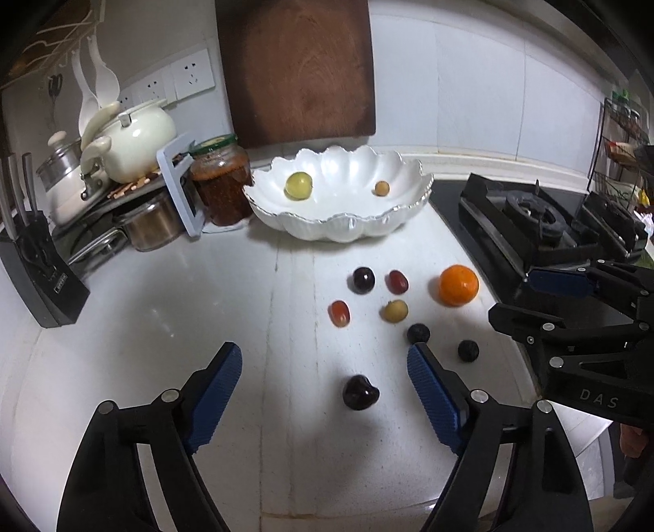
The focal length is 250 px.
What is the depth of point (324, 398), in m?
0.19
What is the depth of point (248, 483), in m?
0.14
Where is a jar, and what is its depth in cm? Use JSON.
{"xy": [221, 172], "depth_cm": 33.2}
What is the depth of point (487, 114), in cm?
38.9
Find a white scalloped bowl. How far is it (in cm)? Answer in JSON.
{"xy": [346, 187], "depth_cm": 44.4}
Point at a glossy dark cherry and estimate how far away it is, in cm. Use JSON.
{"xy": [359, 394], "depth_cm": 17.4}
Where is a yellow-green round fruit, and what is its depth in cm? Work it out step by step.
Pixel: (298, 187)
Endpoints: (285, 185), (312, 185)
Span in the image = 312 − 285 = 27 px
Real span ≈ 4.5 cm
Depth = focal length × real span ÷ span in the image = 250 × 4.5 ÷ 27 = 41.7 cm
